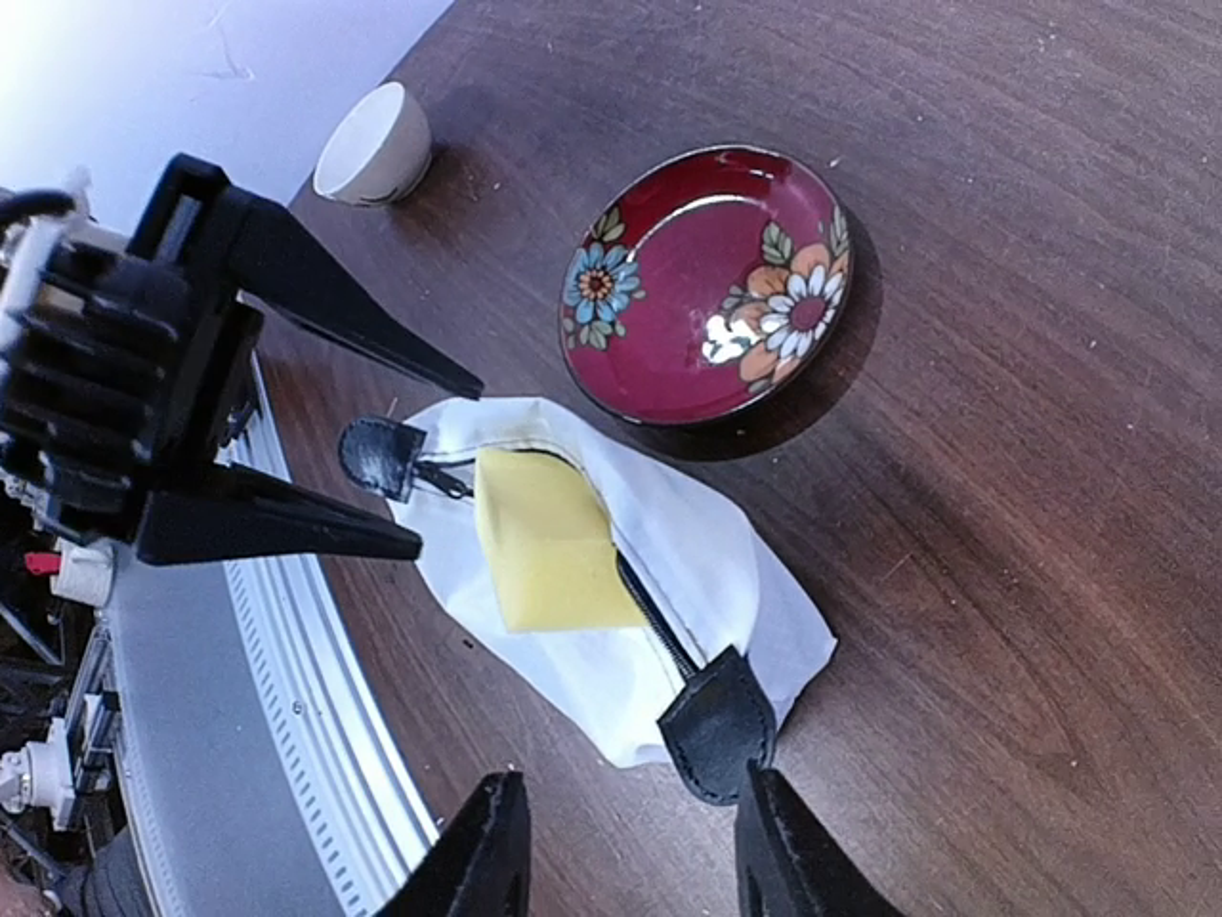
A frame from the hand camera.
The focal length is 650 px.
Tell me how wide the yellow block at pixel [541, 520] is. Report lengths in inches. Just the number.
1.5
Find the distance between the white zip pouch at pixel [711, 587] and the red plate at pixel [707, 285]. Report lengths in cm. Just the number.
18.7
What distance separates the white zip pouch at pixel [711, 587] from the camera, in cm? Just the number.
17.0
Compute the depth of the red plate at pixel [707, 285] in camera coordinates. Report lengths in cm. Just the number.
31.3
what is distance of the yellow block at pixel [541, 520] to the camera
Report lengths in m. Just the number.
0.191
